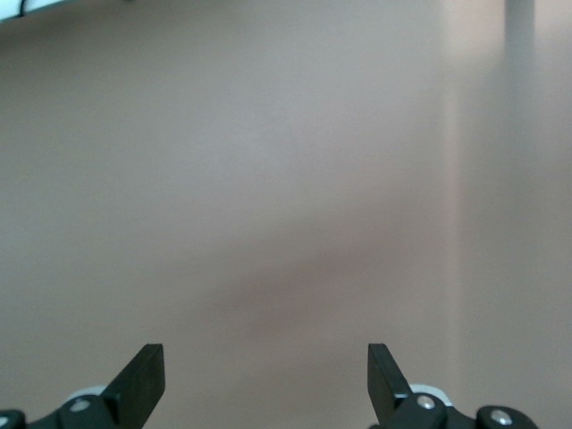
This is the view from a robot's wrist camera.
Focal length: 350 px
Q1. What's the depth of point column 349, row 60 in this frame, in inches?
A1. Depth: 20 inches.

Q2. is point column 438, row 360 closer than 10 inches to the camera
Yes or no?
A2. no

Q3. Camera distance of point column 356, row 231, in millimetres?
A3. Approximately 538 millimetres.

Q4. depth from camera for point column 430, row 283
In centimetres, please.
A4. 55 centimetres or so.

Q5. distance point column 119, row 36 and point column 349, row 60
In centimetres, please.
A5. Looks like 33 centimetres.

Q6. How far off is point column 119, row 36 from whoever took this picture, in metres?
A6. Estimated at 0.48 metres.

